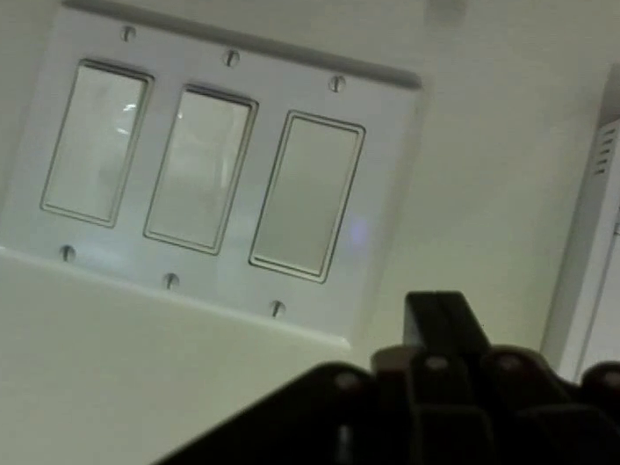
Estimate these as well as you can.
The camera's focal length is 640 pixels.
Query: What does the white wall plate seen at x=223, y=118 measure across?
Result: Around 6.5 inches, I'd say.
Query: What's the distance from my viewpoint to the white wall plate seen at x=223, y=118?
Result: It's about 10.9 inches away.
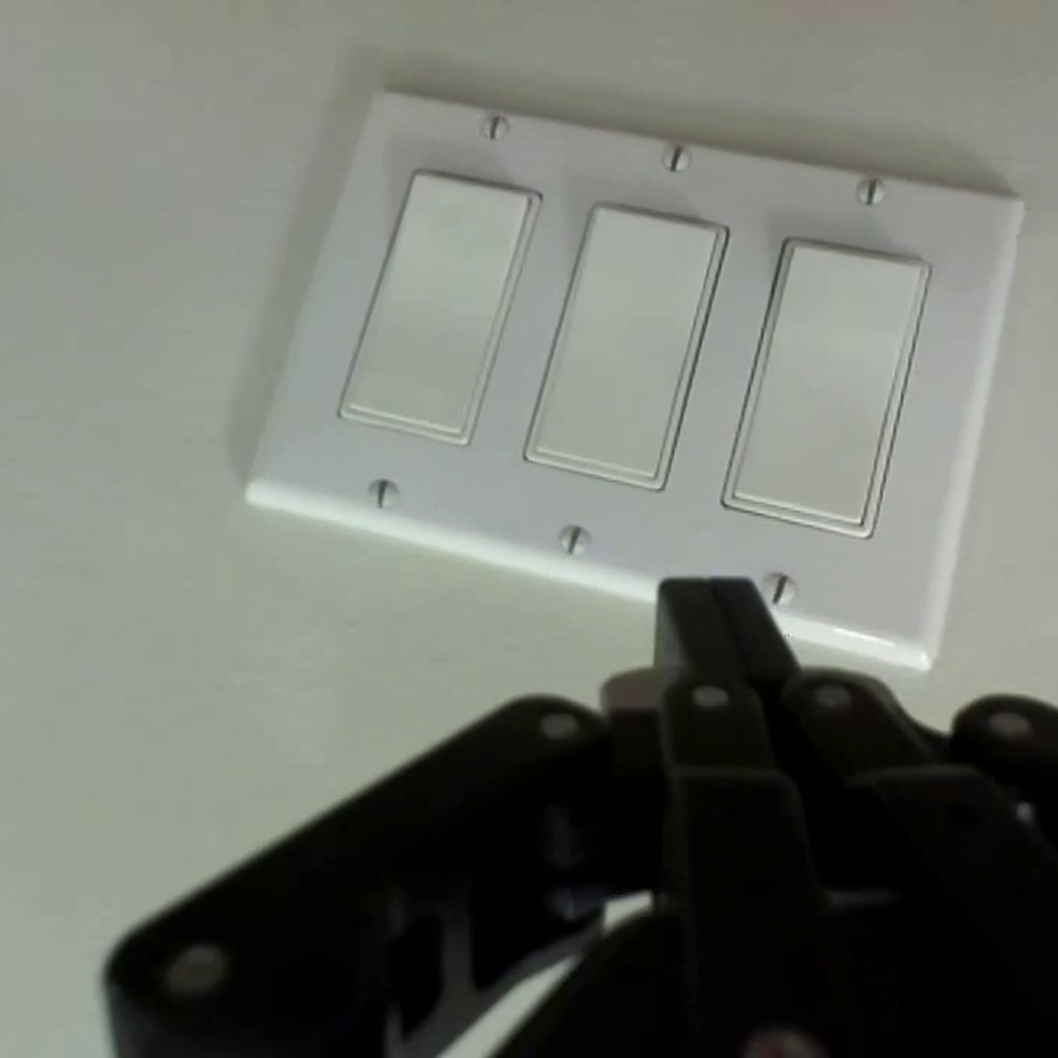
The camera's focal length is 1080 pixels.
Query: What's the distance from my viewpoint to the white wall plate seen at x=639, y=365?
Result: It's about 10.0 inches away.
